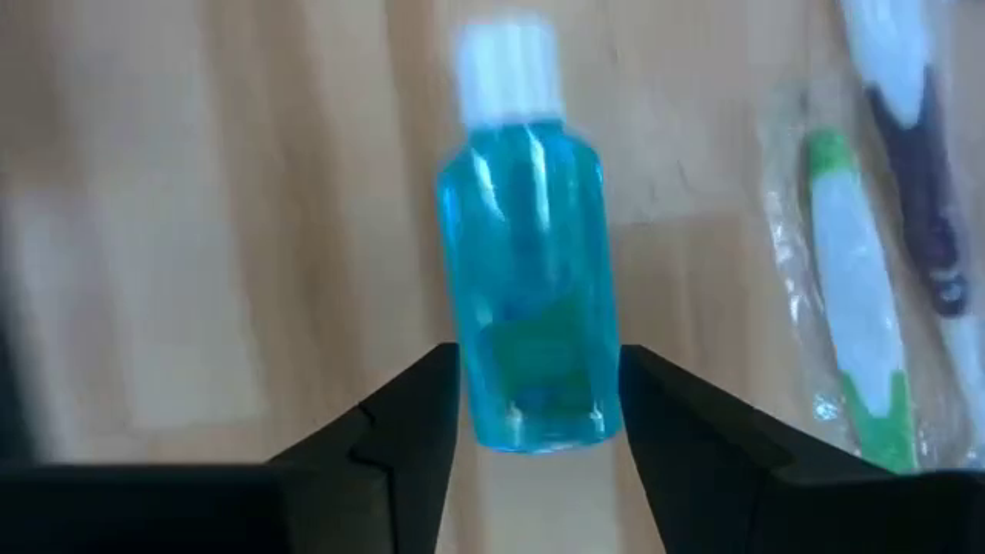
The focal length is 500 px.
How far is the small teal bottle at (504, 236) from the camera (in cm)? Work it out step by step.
Actual span ≈ 3.5 cm
Opposite edges: (443, 243), (607, 226)
Span in pixels = √((607 - 443)² + (243 - 226)²) = 165 px
Distance = focal length × actual span / span in pixels = 500 × 3.5 / 165 = 10.6 cm
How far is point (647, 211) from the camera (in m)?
0.120
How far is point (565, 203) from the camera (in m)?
0.102
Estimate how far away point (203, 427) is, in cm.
12.2
